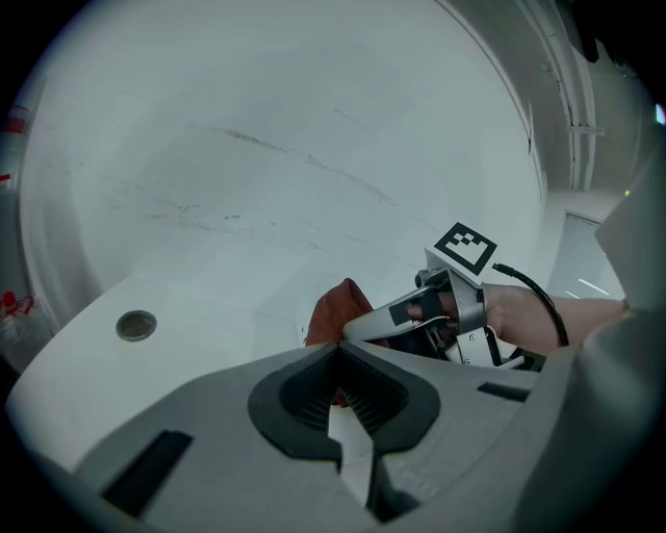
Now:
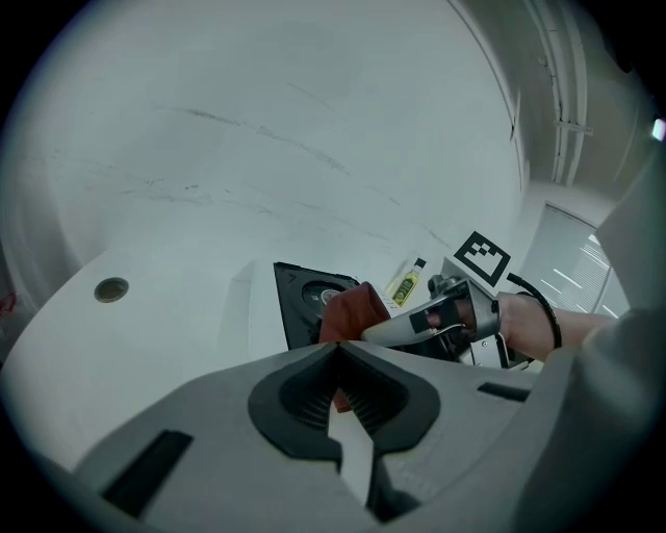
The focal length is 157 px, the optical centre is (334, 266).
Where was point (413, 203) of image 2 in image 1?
hidden
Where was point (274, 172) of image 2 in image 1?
[323, 204]
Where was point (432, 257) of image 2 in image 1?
hidden
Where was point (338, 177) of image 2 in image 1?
[386, 209]
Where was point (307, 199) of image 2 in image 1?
[356, 233]
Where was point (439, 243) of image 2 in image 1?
hidden
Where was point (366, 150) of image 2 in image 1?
[412, 181]
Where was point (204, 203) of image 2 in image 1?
[246, 235]
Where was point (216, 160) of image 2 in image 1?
[261, 189]
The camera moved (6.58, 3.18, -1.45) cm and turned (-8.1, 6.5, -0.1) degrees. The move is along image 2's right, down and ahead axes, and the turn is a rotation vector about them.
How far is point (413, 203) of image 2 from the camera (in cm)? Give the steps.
Match in image 1: hidden, so can't triangulate
Depth by eye ≈ 43.4 cm
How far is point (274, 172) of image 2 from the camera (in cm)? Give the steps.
Match in image 1: (323, 204)
Lens distortion: too large to triangulate
Depth by eye ≈ 26.3 cm
